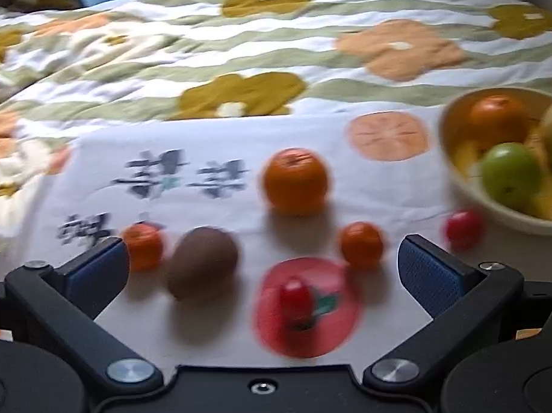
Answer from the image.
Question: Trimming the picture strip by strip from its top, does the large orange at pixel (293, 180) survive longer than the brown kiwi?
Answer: no

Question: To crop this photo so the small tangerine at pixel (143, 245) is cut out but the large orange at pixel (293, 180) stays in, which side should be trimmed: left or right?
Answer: left

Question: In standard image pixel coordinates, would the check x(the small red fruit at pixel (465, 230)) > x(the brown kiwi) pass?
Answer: yes

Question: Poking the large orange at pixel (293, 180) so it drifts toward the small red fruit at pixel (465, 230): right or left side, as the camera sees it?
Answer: left

